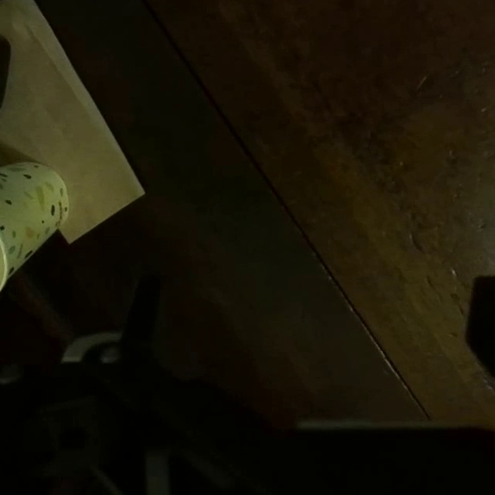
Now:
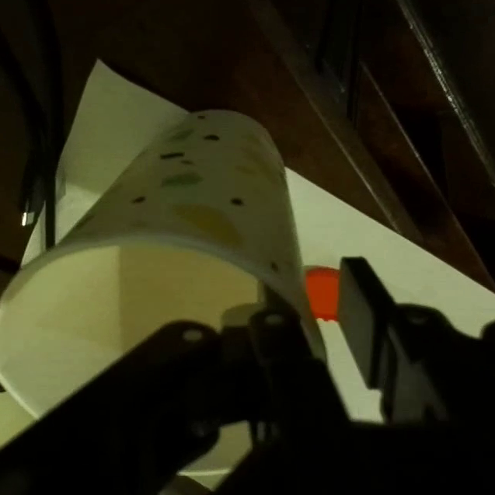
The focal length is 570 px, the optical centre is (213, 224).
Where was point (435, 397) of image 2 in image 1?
on the gripper
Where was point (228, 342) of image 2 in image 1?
on the gripper
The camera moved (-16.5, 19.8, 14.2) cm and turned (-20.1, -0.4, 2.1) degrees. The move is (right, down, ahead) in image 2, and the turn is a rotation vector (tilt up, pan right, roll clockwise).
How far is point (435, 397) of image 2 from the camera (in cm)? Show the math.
In image 1: it moves with the camera, so can't triangulate
Estimated depth: about 9.7 cm
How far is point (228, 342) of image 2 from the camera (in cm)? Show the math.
In image 1: it moves with the camera, so can't triangulate
Estimated depth: about 12.7 cm
